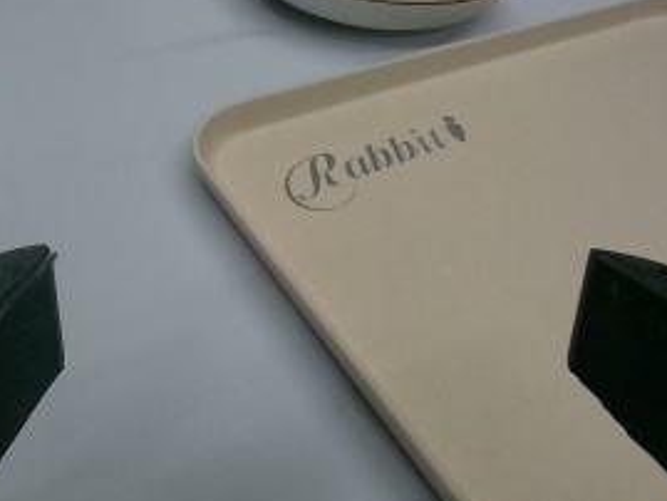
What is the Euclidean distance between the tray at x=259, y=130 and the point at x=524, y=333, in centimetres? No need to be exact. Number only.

14

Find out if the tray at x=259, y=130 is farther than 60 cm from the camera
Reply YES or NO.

NO.

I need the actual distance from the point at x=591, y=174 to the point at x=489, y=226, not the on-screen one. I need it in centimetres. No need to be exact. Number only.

7

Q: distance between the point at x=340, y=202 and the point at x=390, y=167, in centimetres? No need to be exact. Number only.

3

